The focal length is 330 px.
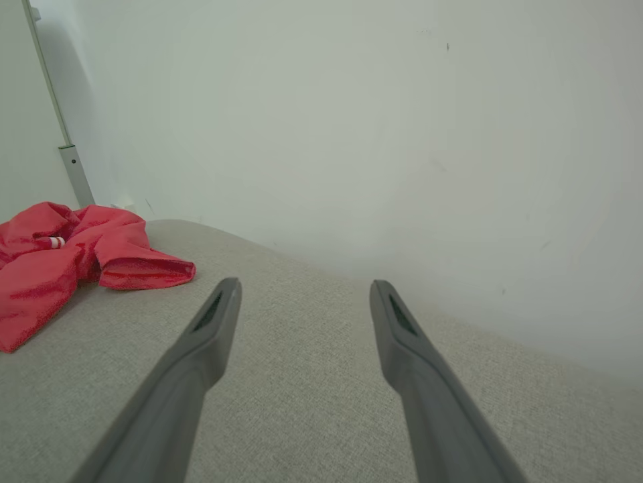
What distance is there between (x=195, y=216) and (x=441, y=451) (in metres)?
0.928

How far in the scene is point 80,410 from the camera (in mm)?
200

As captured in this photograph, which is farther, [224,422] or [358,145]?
[358,145]

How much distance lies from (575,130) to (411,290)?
0.333m

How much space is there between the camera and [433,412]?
0.213 feet

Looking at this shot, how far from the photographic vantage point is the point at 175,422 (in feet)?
0.201

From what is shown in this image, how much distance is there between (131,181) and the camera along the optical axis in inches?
40.46

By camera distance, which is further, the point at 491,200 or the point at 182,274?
the point at 491,200

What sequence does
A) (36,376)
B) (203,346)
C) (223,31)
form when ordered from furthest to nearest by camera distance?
(223,31)
(36,376)
(203,346)

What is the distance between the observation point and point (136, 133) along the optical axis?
913mm

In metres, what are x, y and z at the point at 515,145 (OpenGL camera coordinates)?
(0.249, 0.124, -0.437)

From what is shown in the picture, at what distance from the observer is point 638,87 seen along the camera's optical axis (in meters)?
0.353

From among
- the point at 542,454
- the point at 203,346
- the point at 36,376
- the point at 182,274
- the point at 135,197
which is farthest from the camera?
the point at 135,197

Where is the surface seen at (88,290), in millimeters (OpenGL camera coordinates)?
(-243, -51, -324)

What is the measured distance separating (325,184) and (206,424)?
490 mm

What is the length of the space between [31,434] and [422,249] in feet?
1.745

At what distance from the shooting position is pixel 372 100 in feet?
1.706

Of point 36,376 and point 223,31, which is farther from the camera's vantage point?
point 223,31

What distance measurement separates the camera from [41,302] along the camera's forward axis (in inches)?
10.83

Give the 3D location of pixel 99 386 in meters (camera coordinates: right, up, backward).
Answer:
(-0.160, -0.104, -0.218)

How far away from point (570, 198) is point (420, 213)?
0.197 meters

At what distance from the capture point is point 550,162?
1.382 ft

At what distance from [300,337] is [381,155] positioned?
14.57 inches
